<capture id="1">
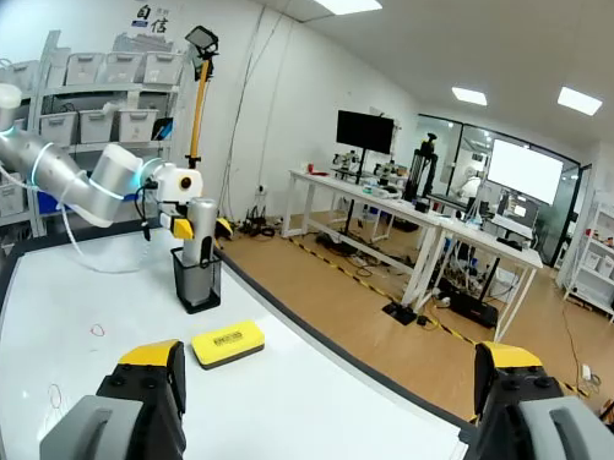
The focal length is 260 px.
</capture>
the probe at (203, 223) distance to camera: 15 inches
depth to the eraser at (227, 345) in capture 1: 13 inches
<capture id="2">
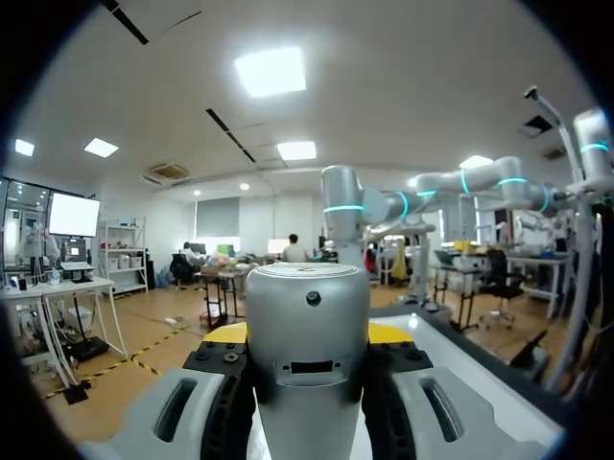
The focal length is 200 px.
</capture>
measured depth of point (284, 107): 80 inches
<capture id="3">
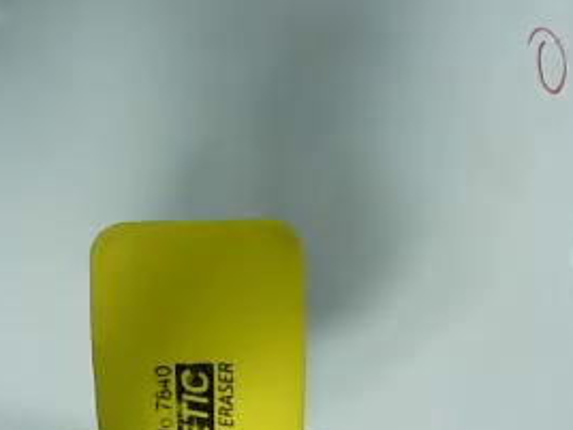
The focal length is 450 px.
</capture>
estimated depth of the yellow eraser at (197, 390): 3 inches
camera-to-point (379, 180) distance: 7 inches
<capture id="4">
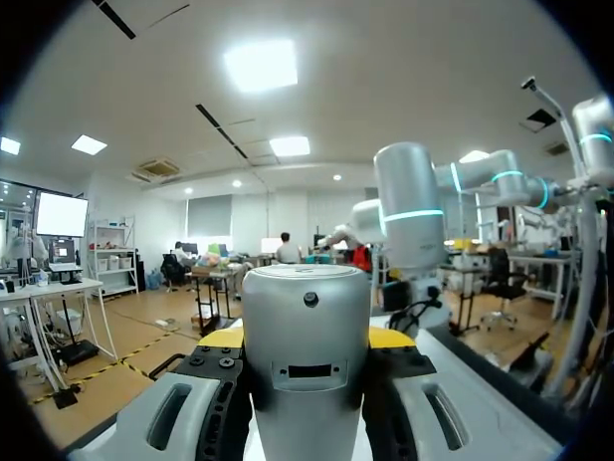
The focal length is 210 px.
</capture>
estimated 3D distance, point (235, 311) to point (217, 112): 110 inches
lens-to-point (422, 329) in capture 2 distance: 20 inches
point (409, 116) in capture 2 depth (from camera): 83 inches
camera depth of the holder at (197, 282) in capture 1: 16 inches
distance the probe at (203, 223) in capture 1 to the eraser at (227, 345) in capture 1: 7 inches
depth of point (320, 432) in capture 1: 10 inches
